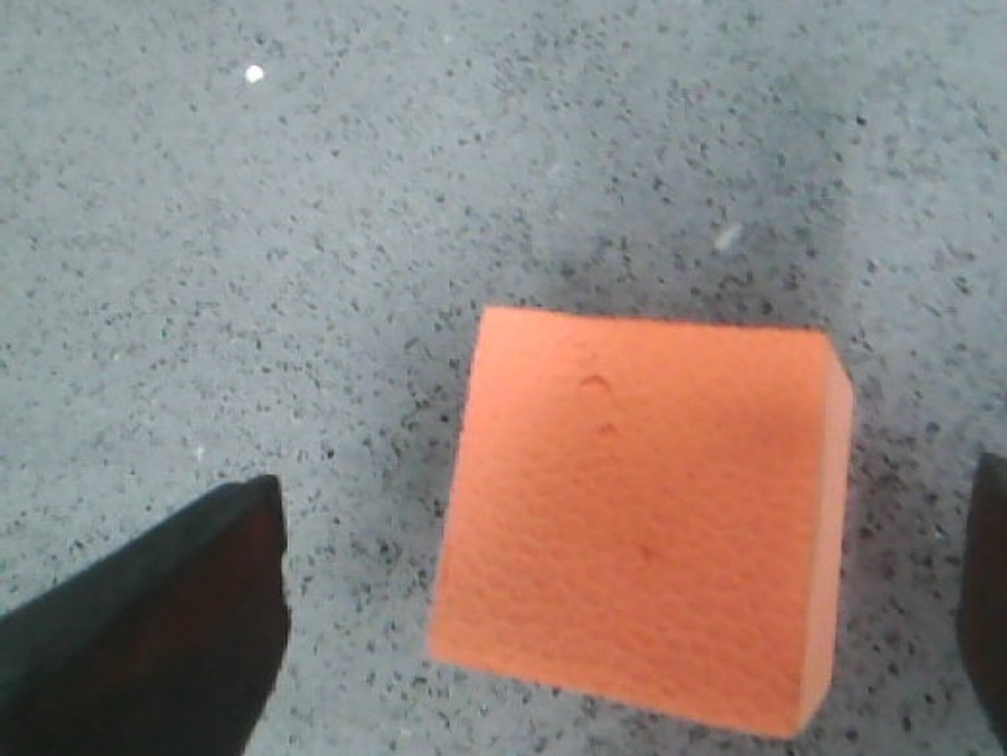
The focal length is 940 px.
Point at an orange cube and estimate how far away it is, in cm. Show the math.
Position in the image: (641, 550)
Edge pixels: (623, 701), (680, 323)
Span in the image = sqrt((680 - 623)**2 + (701 - 323)**2) = 382 px
Physical span ~ 5.8 cm
Depth = focal length * physical span / span in the image = 940 * 5.8 / 382 = 14.3 cm
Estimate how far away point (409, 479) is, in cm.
22.9
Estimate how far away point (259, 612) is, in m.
0.090
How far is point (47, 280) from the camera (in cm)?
27.6
